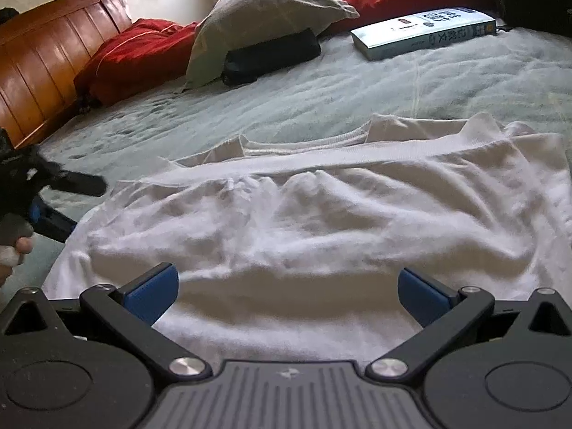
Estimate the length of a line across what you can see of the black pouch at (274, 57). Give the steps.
True size ≈ 21.1 cm
Edge pixels: (222, 72), (320, 44)
Size in the image = √((320 - 222)² + (72 - 44)²) = 102 px
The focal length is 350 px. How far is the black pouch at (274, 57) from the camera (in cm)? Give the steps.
Depth = focal length × true size / size in the image = 350 × 21.1 / 102 = 72.4 cm
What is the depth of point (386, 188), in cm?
23.3
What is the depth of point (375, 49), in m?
0.542
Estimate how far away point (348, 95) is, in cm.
43.9
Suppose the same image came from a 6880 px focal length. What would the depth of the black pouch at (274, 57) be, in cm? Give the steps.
Depth = focal length × true size / size in the image = 6880 × 21.1 / 102 = 1423.2 cm
